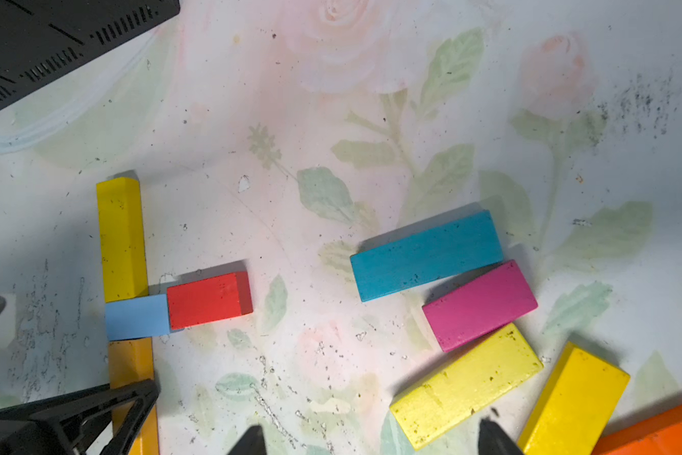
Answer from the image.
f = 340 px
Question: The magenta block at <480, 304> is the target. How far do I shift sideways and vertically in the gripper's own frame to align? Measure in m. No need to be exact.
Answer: right by 0.07 / down by 0.03

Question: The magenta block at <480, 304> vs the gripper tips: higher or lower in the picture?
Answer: higher

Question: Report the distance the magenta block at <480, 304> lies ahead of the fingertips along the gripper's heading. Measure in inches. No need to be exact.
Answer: 4

